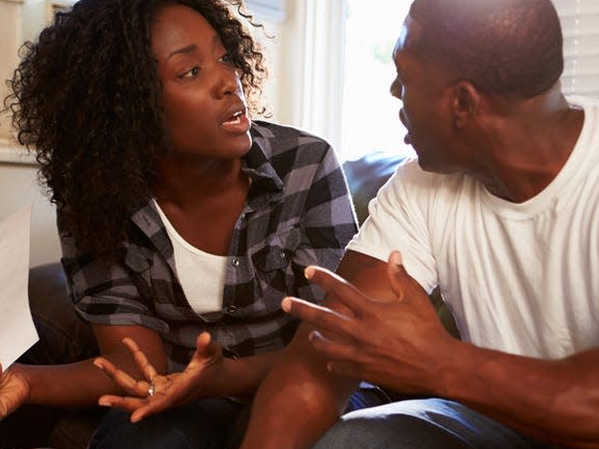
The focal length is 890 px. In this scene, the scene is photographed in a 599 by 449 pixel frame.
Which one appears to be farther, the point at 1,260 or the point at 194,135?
the point at 194,135

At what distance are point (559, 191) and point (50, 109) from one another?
982 millimetres

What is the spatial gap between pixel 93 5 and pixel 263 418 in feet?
3.02

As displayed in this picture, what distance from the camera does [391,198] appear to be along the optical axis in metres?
1.38

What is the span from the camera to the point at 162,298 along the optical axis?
164cm

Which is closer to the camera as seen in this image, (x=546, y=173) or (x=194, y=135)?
(x=546, y=173)

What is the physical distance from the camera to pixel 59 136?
1718 millimetres

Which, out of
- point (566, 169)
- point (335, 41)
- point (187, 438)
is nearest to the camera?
point (566, 169)

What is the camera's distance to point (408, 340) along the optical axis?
3.31 feet

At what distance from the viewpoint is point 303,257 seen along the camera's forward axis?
5.35 ft

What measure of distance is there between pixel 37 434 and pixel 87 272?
15.4 inches

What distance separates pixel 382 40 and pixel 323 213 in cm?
174

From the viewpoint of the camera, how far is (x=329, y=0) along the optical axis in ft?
10.9

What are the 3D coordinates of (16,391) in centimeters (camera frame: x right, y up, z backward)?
(-44, -26, -142)

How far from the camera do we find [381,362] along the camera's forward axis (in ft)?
3.33

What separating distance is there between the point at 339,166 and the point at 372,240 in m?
0.42

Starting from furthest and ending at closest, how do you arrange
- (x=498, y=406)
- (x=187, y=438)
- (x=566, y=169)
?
(x=187, y=438)
(x=566, y=169)
(x=498, y=406)

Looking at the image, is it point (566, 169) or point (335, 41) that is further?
point (335, 41)

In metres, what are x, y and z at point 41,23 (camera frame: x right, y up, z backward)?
(-0.76, 0.59, -2.64)

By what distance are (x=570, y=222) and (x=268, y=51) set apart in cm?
228

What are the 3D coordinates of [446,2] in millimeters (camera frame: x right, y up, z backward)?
(200, 301, -1192)

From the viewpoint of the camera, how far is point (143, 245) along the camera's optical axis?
5.46 ft

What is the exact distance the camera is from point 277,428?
46.7 inches
